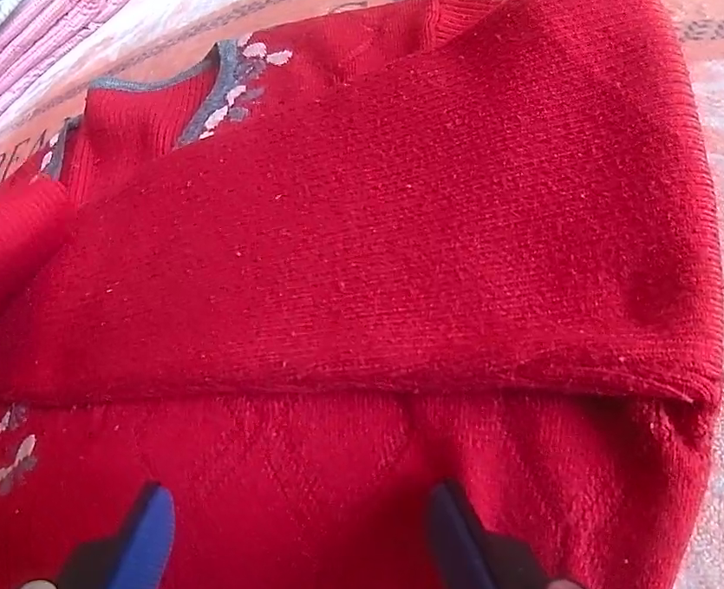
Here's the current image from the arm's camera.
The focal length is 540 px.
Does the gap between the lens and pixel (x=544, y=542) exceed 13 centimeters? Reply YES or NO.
NO.
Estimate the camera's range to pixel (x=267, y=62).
0.226 meters.
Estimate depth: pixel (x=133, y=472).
0.149 meters.
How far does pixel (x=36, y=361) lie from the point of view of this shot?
0.192 meters.
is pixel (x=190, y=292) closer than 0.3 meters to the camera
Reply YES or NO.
YES.
